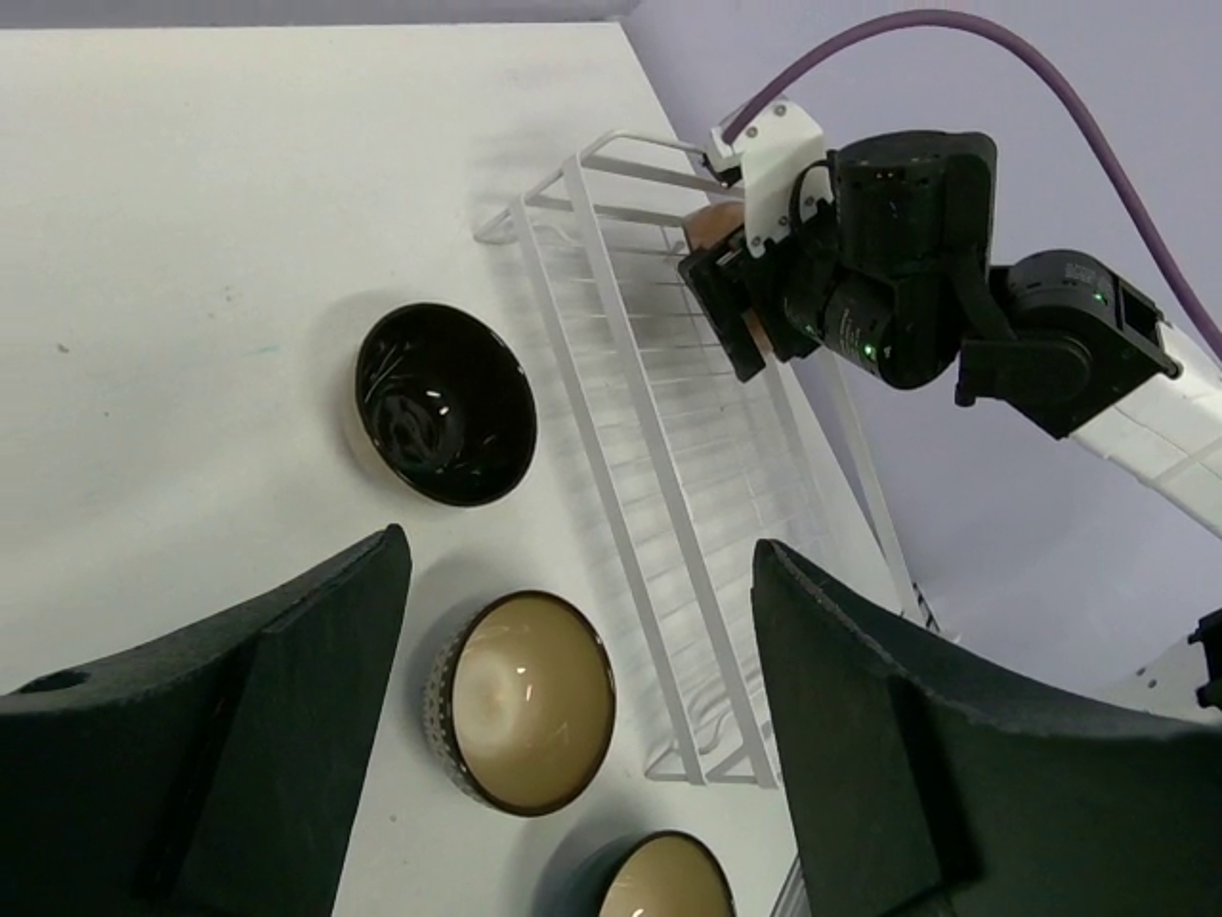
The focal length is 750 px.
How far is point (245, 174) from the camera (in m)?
0.410
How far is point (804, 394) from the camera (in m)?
0.836
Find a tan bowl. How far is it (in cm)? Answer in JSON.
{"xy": [520, 692], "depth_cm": 43.7}
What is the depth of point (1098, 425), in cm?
35.7
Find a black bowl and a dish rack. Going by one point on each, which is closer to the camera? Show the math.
Black bowl: pixel (443, 390), depth: about 44.1 cm
Dish rack: pixel (701, 463), depth: about 64.4 cm
Depths: 44.1 < 64.4
Answer: black bowl
